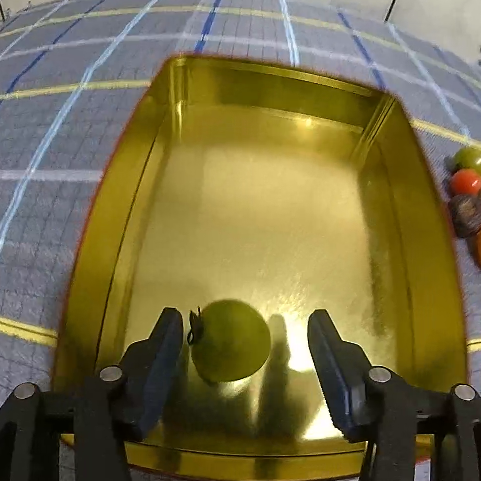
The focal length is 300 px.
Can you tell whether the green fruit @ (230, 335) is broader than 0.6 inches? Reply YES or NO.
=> YES
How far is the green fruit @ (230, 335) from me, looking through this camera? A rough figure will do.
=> I'd say 5 inches.
